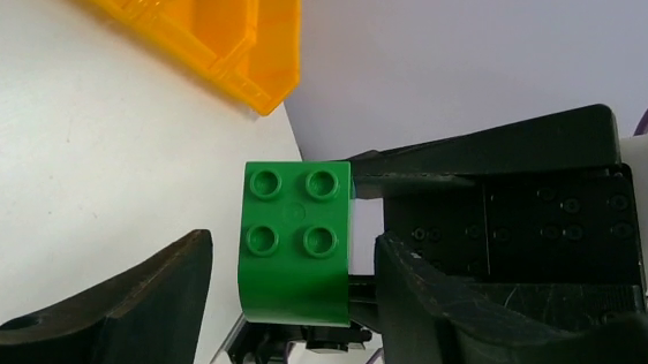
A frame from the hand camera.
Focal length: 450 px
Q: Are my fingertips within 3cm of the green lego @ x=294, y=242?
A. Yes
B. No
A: A
